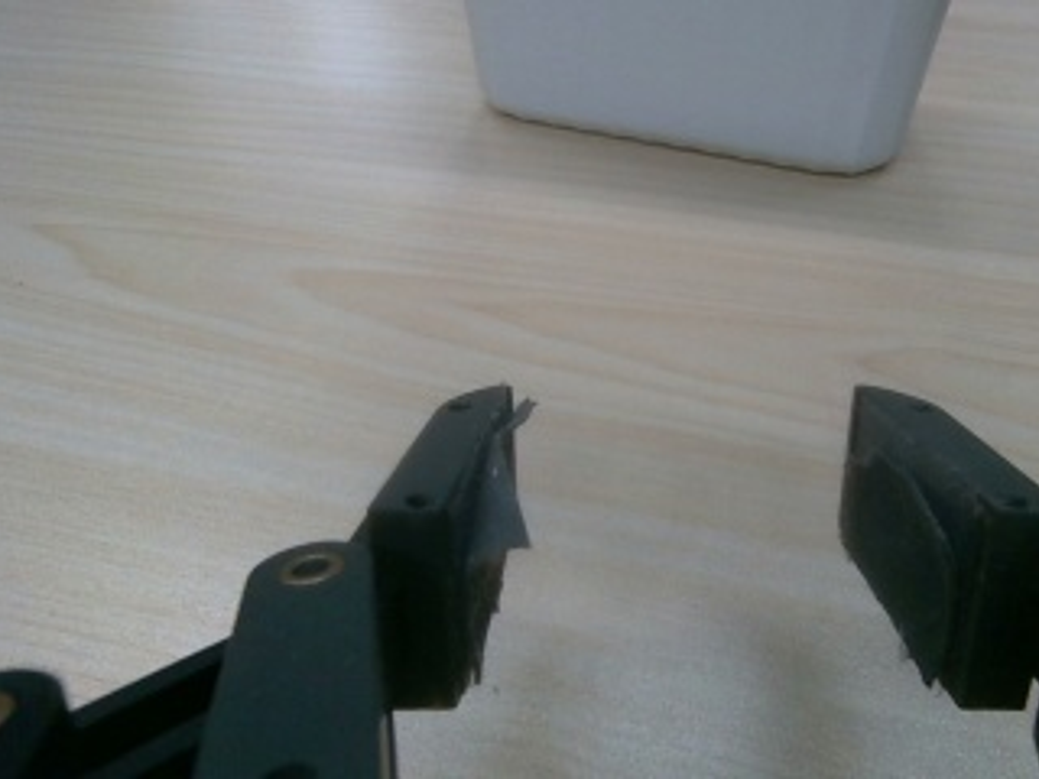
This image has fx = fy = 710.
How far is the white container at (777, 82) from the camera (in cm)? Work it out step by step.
Physical span ≈ 13.6 cm
Edges: (485, 86), (920, 86)
Apparent span = 920 - 485 = 435 px
Depth = focal length * physical span / apparent span = 710 * 13.6 / 435 = 22.2 cm
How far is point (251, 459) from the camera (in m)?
0.149
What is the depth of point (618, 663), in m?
0.120
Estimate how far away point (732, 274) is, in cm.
19.0
